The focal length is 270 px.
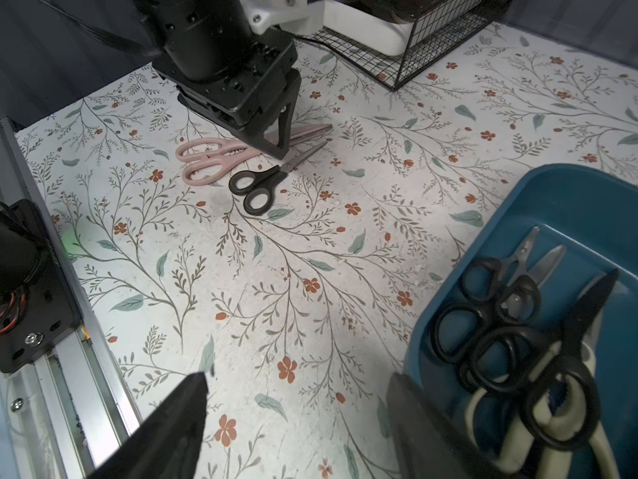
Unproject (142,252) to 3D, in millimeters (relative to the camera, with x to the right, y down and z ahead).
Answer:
(-203, 14, 293)

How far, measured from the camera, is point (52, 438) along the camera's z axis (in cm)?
21.4

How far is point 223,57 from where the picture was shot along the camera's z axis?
0.527ft

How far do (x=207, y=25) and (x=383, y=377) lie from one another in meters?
0.27

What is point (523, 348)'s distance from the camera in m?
0.23

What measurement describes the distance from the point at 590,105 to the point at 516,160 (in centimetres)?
14.7

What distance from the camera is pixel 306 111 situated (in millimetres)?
393

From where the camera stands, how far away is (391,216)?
0.31 m

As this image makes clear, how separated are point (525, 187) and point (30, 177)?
60.0cm

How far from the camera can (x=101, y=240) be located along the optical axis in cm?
30.2

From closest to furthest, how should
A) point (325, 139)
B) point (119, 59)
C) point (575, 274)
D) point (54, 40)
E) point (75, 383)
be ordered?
point (75, 383) → point (575, 274) → point (325, 139) → point (54, 40) → point (119, 59)

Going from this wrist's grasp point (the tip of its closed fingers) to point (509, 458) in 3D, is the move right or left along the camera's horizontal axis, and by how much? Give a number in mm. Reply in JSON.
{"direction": "right", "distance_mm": 130}

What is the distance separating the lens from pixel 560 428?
19.3 centimetres

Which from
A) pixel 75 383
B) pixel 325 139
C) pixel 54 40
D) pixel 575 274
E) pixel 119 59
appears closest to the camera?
pixel 75 383

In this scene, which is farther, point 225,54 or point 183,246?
point 183,246

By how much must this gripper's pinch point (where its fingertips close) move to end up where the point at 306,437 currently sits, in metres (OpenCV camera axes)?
(-0.005, 0.097, 0.120)

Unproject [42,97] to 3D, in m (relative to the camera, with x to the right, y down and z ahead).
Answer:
(-0.486, -0.232, 0.431)

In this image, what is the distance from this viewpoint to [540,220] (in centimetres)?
28.7

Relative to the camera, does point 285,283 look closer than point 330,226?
Yes

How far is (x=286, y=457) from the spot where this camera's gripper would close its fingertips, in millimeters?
159

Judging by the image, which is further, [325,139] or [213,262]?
[325,139]

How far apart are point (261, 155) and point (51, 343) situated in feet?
0.96

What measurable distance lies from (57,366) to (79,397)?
0.04 m

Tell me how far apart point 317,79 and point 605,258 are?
403 mm

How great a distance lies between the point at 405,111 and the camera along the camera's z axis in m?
0.39

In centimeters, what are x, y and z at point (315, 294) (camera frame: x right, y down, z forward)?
(-0.5, 5.1, 26.9)

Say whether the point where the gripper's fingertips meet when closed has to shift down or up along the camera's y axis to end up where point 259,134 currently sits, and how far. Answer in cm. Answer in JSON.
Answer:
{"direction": "up", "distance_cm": 12.0}
